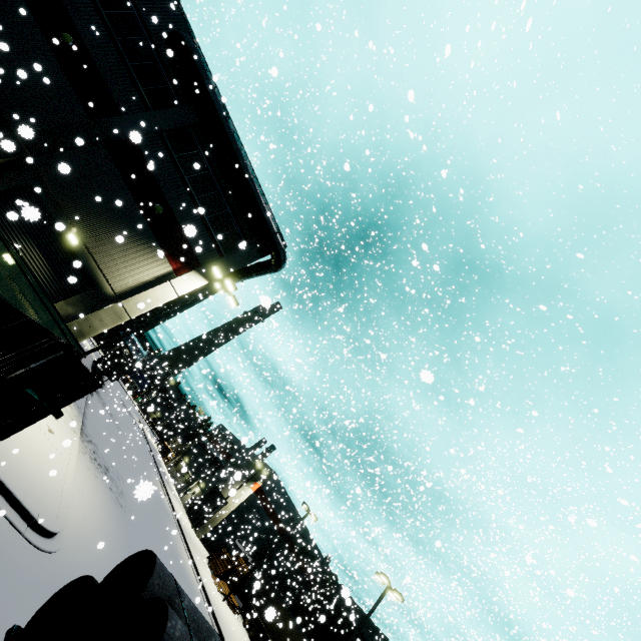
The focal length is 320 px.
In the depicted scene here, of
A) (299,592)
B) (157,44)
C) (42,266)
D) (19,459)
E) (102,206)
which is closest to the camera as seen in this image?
(19,459)

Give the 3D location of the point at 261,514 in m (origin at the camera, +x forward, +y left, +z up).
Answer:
(41.09, 7.51, -24.85)

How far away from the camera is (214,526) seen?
37.5 metres

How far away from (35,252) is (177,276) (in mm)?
5914

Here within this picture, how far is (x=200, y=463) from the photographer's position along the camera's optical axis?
5141 cm

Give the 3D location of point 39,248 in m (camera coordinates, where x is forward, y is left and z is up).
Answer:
(14.50, 12.71, 3.24)

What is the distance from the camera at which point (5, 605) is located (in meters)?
6.36

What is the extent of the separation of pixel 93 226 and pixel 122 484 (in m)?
16.2

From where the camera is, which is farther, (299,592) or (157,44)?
(299,592)

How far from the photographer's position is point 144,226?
16.6 meters

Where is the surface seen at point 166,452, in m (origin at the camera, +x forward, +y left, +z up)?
(56.44, 27.07, -23.19)

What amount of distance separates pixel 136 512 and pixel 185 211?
18.4 m

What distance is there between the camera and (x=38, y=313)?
11.3 ft

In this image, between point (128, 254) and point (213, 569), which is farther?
point (213, 569)

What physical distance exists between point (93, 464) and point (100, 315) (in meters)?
8.59

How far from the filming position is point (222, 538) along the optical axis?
125 ft

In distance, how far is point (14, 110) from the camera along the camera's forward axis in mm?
13742

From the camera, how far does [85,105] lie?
49.6 ft

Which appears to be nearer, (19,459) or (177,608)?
(177,608)

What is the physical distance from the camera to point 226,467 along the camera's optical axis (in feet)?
156

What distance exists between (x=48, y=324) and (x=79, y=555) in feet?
36.0

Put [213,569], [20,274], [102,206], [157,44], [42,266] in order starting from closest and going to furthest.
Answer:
[20,274], [42,266], [102,206], [157,44], [213,569]

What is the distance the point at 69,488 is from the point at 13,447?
9.74ft
